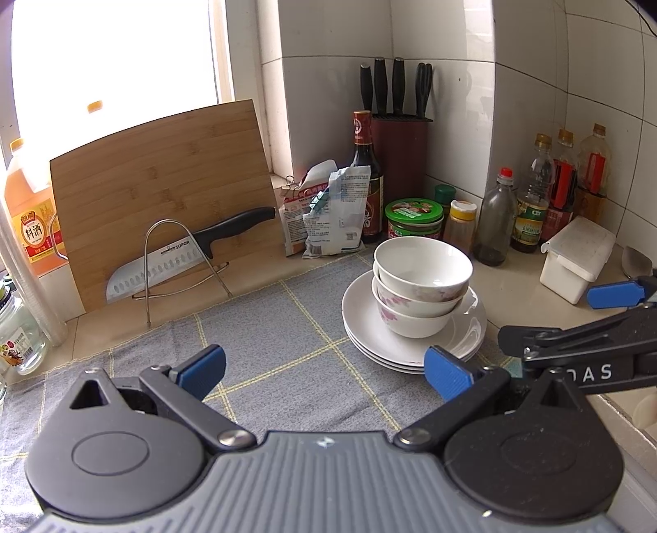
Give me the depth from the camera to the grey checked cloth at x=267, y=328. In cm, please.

40.3

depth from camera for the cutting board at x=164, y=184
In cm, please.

39.1

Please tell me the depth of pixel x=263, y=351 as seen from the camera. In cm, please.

37.1

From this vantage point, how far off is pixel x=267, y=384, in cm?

32.9

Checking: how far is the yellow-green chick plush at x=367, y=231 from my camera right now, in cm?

not found

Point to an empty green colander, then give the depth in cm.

not in this picture

